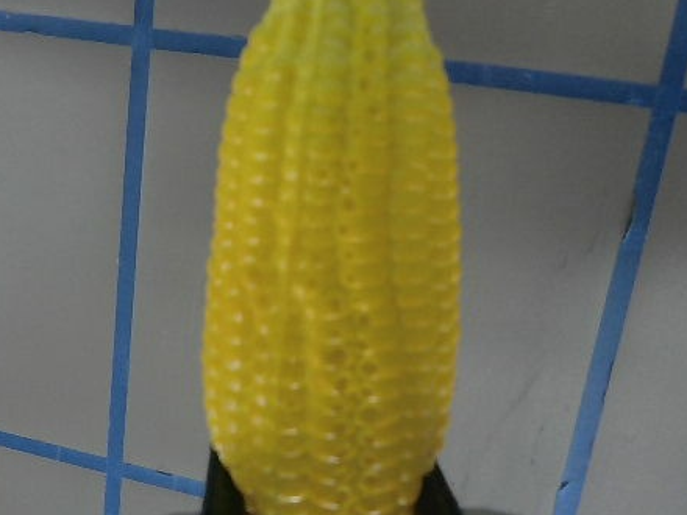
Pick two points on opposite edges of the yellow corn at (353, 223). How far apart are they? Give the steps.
Real span ≈ 4.0 cm
Edge pixels: (216, 223), (458, 223)
Span in the image = 458 - 216 = 242 px
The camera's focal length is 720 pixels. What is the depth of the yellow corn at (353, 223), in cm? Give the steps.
Distance = focal length × real span / span in the image = 720 × 4.0 / 242 = 11.9 cm
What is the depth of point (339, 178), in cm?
11.3
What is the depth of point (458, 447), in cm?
35.9
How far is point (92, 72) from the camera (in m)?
0.362
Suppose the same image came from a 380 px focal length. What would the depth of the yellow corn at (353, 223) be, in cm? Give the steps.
Distance = focal length × real span / span in the image = 380 × 4.0 / 242 = 6.3 cm
